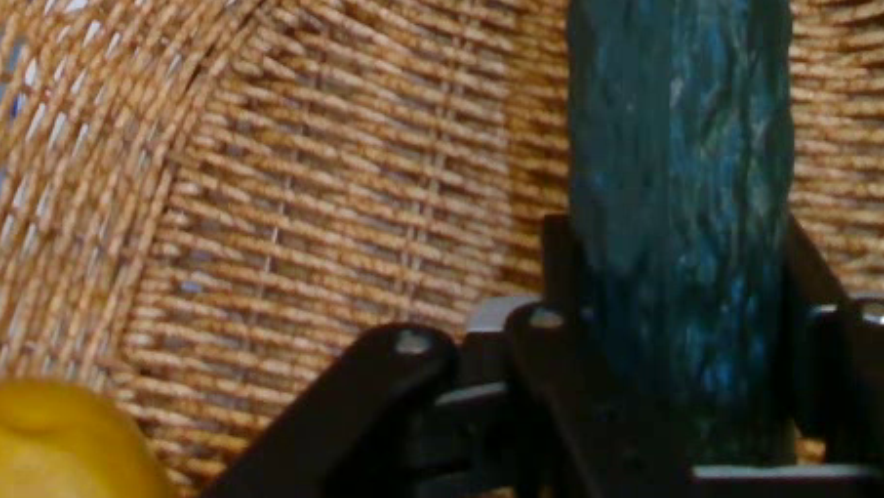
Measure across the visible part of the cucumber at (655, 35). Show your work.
Actual span ≈ 2.9 cm
Opposite edges: (568, 36), (790, 35)
Span in the image = √((790 - 568)² + (36 - 35)²) = 222 px
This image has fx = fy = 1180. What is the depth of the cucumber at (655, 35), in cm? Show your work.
Distance from the camera = focal length · actual span / span in the image = 1180 · 2.9 / 222 = 15.4 cm
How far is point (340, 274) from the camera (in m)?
0.233
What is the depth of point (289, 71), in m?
0.247
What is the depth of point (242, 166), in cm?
24.3
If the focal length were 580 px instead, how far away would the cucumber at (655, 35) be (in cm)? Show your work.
Distance from the camera = focal length · actual span / span in the image = 580 · 2.9 / 222 = 7.6 cm
